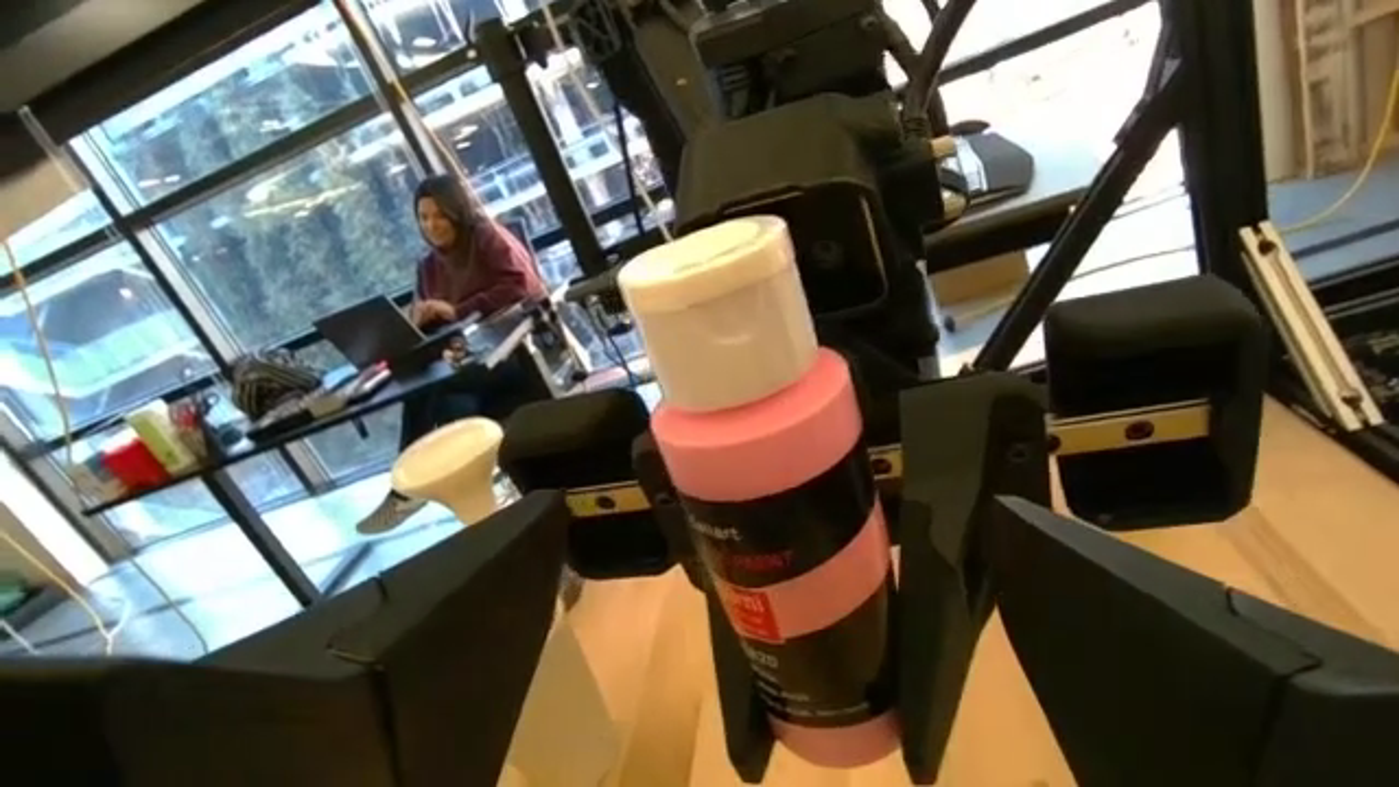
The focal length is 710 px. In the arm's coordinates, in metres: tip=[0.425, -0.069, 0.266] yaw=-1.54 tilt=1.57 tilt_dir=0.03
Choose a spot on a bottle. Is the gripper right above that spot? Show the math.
Bottle: at (766, 503)
Where the gripper would land: (771, 523)
Offset right in the image: about 0.000 m
Offset up in the image: about 0.003 m
Image right, in the arm's axes = (cos(yaw), sin(yaw)) = (cos(-1.54), sin(-1.54)) = (0.031, -1.000)
Image up, in the arm's axes = (-sin(yaw), cos(yaw)) = (1.000, 0.031)
Move = offset right * image right + offset up * image up = 0.000 * (0.031, -1.000) + 0.003 * (1.000, 0.031) = (0.003, 0.000) m
Goal = tip + move = (0.425, -0.069) + (0.003, 0.000) = (0.428, -0.069) m
Length of the move = sqrt(0.003^2 + 0.000^2) = 0.003 m
Lined up (within 0.02 m)? 0.003 < 0.02, so yes
